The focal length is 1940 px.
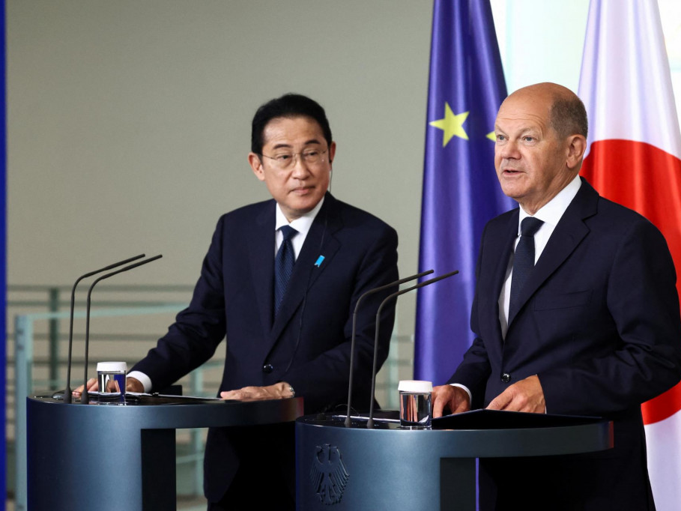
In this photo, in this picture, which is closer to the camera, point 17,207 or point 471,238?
point 471,238

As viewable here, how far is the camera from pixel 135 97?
16784mm

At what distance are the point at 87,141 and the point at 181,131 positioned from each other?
0.88 meters

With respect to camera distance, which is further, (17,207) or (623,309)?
(17,207)

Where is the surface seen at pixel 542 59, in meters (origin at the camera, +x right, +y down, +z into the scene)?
(0.71, -0.69, 6.89)

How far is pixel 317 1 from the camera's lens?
16358 millimetres

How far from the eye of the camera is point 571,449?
10.7 ft

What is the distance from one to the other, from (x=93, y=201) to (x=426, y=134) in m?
10.4

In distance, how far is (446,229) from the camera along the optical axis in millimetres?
6675

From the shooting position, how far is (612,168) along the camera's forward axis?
6.23 m

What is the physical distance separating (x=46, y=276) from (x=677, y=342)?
44.1 ft

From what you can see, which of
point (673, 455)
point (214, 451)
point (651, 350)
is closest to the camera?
point (651, 350)

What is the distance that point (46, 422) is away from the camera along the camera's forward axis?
421cm

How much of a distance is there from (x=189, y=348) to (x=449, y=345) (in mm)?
1590

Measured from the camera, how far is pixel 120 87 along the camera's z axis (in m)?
16.8

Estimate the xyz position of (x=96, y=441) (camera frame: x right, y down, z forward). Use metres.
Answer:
(-0.51, 0.39, 4.06)

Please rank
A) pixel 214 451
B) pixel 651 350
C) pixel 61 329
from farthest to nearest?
1. pixel 61 329
2. pixel 214 451
3. pixel 651 350

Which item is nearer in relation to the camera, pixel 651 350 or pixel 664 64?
pixel 651 350

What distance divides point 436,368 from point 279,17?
10203mm

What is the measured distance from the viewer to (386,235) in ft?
16.6

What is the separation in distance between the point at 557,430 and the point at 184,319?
2179mm

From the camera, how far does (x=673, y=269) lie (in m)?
3.93

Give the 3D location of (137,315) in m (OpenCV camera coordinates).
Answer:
(-1.71, 0.50, 16.30)
